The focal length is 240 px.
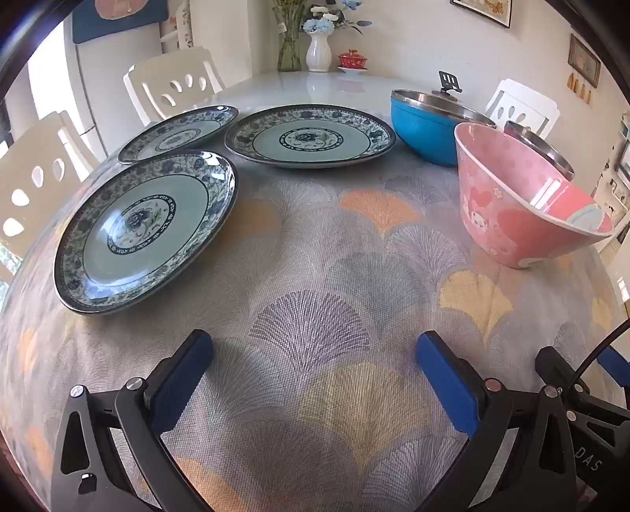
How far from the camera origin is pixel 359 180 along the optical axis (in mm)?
189

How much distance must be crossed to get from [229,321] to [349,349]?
61 millimetres

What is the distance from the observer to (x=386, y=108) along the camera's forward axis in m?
0.35

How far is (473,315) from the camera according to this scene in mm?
115

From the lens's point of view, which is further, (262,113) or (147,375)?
(262,113)

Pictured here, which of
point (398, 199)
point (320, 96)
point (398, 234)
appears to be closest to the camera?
point (398, 234)

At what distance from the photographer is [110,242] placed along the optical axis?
147mm

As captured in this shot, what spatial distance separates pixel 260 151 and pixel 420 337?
210 millimetres

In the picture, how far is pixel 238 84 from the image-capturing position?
552 mm

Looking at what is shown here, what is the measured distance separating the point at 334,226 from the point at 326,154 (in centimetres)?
9.6

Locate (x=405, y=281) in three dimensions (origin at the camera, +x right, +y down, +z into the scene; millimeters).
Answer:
(53, 11, 129)

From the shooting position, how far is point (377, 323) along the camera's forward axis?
0.11 meters

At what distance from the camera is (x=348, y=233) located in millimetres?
151

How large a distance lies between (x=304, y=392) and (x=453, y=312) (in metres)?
0.09

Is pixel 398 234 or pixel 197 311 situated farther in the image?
pixel 398 234

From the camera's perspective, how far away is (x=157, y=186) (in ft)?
0.60

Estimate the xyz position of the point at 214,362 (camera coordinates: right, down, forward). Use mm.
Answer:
(-47, 47, 101)
